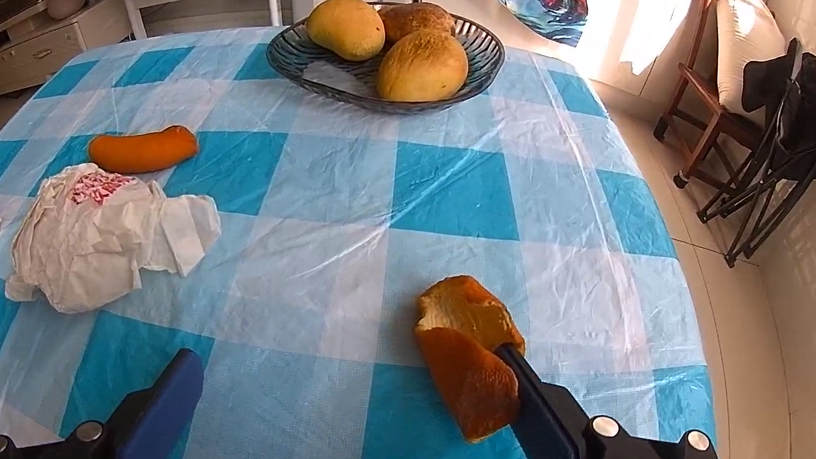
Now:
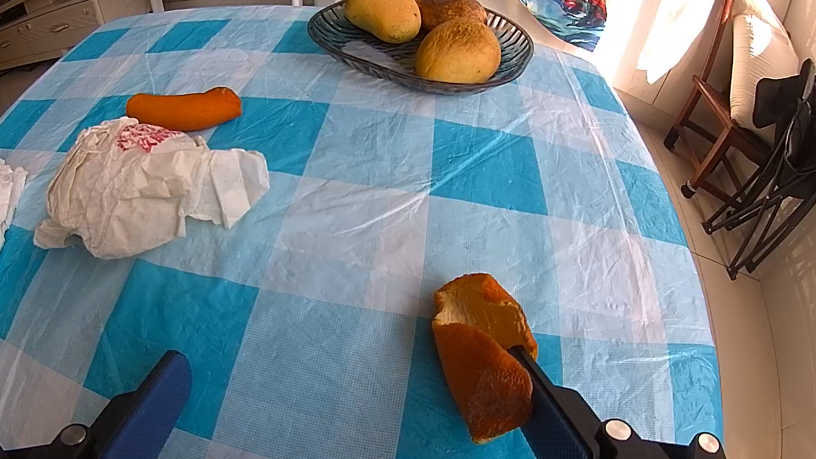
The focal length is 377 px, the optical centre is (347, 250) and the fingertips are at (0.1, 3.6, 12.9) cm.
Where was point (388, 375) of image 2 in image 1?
[343, 424]
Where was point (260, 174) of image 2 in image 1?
[211, 219]
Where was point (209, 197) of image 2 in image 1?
[162, 247]
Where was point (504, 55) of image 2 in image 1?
[474, 65]
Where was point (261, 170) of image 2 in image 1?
[212, 216]
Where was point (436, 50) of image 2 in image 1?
[397, 67]
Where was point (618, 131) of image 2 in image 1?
[598, 137]
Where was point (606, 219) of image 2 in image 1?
[585, 237]
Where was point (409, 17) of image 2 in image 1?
[371, 32]
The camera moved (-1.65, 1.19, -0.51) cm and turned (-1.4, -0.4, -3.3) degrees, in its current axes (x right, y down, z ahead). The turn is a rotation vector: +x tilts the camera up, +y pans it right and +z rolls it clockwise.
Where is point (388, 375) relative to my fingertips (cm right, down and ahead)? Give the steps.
Match in image 1: (343, 424)
Lens distortion: small
Corrected for the turn = (343, 424) rotated by (1.4, 0.4, 3.3) degrees = (336, 412)
Parallax in x = 336 - 388 = -52 px
Pixels from centre = 336 - 347 = -11 px
Depth = (focal length * move right - pixels from centre * move ahead) / parallax = (377 * (-1.65) - (-11) * (-0.51)) / (-52) = (-622.05 - 5.61) / (-52) = -627.66 / (-52) = 12.1 cm
Right of the camera ≈ 1.4 cm
Down from the camera ≈ 4.2 cm
Offset = (right, down, depth) - fingertips = (1.4, 4.2, 12.1) - (0.1, 3.6, 12.9) = (1.3, 0.6, -0.8) cm
Between the fingers? yes
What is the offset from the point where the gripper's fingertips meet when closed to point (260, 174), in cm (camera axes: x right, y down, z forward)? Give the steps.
Match in image 1: (211, 219)
Lens distortion: too large to triangulate
Estimated depth ≈ 14.4 cm
Right of the camera = (x - centre x) * depth / focal length = (260 - 347) * 14.4 / 377 = -3.3 cm
Down from the camera = (y - centre y) * depth / focal length = (174 - 250) * 14.4 / 377 = -2.9 cm
Offset = (right, down, depth) - fingertips = (-3.3, -2.9, 14.4) - (0.1, 3.6, 12.9) = (-3.4, -6.5, 1.5) cm
Between the fingers? no
